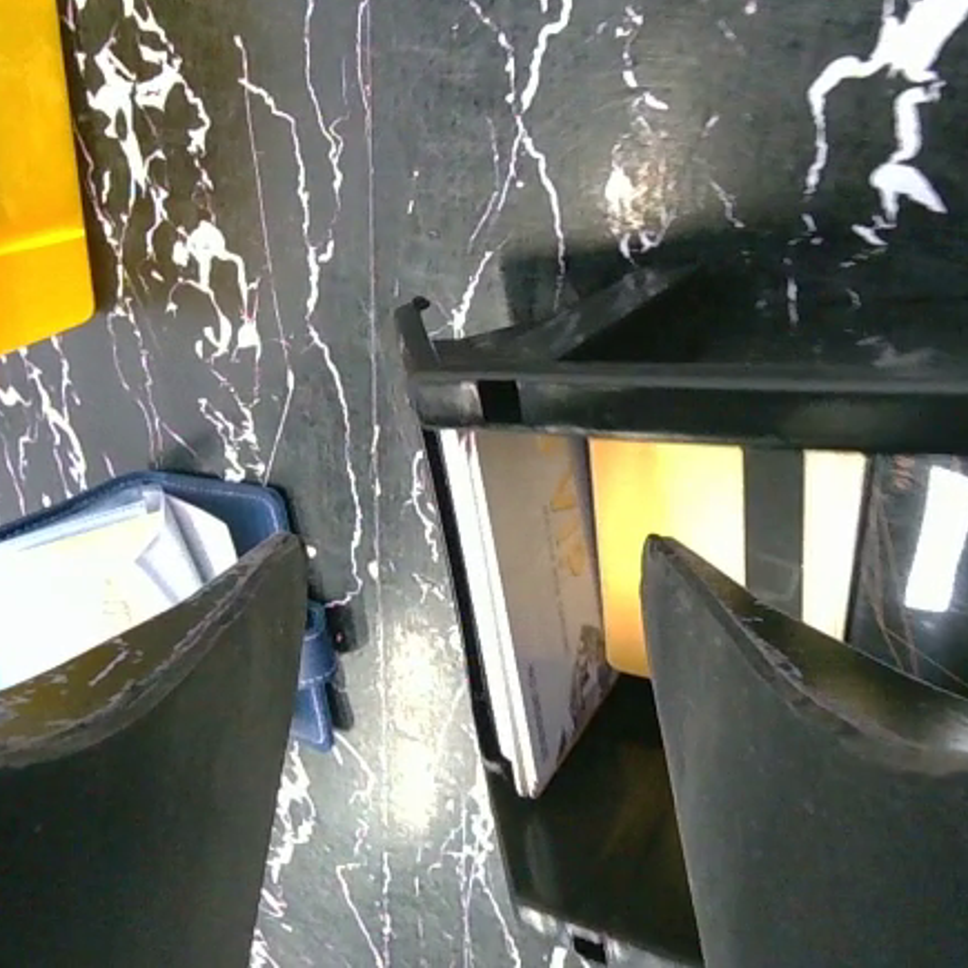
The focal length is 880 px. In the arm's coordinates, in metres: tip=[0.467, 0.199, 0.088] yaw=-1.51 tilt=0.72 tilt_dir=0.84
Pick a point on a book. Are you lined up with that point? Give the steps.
Book: pixel (535, 593)
Going straight down, the gripper lands at: (618, 445)
Error right in the picture: about -0.004 m
Error up in the picture: about -0.024 m
Picture right, in the arm's axes = (cos(yaw), sin(yaw)) = (cos(-1.51), sin(-1.51)) = (0.061, -0.998)
Picture up, in the arm's axes = (-sin(yaw), cos(yaw)) = (0.998, 0.061)
Move = error right * picture right + error up * picture up = -0.004 * (0.061, -0.998) + (-0.024) * (0.998, 0.061) = (-0.024, 0.003) m
Target = tip + move = (0.467, 0.199) + (-0.024, 0.003) = (0.443, 0.202) m
Distance to move = sqrt((-0.024)^2 + 0.003^2) = 0.024 m
Lined up (within 0.02 m)? 0.024 >= 0.02, so no
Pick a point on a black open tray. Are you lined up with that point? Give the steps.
Black open tray: pixel (746, 377)
Going straight down, the gripper lands at: (618, 445)
Error right in the picture: about 0.044 m
Error up in the picture: about 0.040 m
Picture right, in the arm's axes = (cos(yaw), sin(yaw)) = (cos(-1.51), sin(-1.51)) = (0.061, -0.998)
Picture up, in the arm's axes = (-sin(yaw), cos(yaw)) = (0.998, 0.061)
Move = error right * picture right + error up * picture up = 0.044 * (0.061, -0.998) + 0.040 * (0.998, 0.061) = (0.043, -0.041) m
Target = tip + move = (0.467, 0.199) + (0.043, -0.041) = (0.510, 0.158) m
Distance to move = sqrt(0.043^2 + (-0.041)^2) = 0.059 m
Lined up (within 0.02 m)? 0.059 >= 0.02, so no
